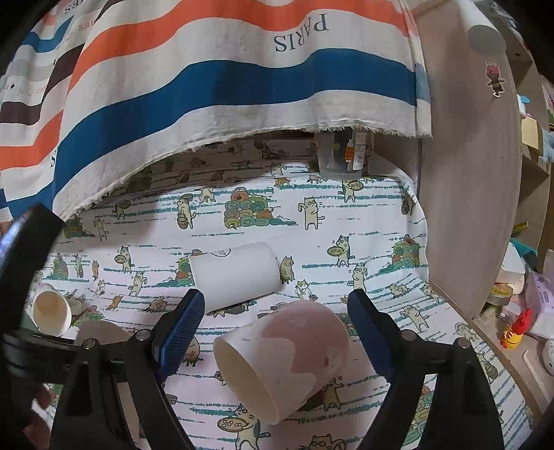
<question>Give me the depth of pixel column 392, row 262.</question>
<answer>0.355m</answer>
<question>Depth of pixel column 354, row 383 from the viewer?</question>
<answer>0.164m</answer>
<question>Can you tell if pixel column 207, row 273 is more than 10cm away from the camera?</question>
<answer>yes</answer>
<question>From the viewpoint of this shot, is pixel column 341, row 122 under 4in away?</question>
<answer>no</answer>
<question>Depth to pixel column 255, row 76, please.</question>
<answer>0.245m</answer>
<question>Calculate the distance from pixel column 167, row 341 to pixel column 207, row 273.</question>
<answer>0.179m</answer>
